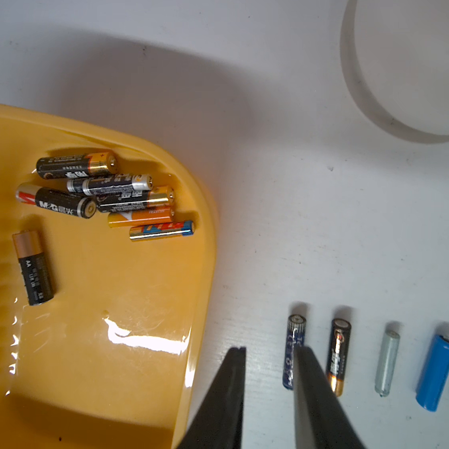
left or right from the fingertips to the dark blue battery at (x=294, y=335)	right
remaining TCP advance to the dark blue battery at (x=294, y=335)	68 millimeters
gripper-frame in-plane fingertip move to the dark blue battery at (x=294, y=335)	right: 20 millimeters, down: 70 millimeters
